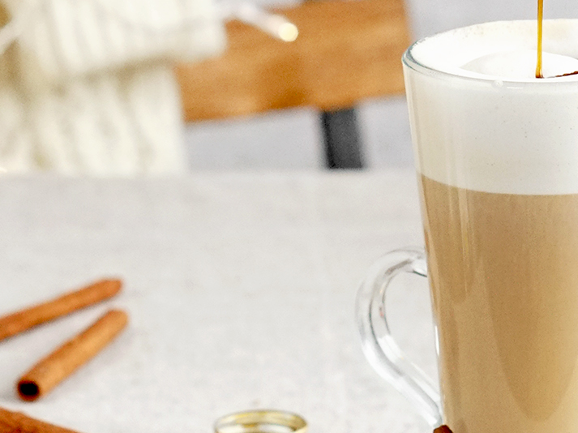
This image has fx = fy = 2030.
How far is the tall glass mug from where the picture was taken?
549 millimetres

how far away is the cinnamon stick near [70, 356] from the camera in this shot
698 millimetres

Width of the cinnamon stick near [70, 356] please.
10 millimetres

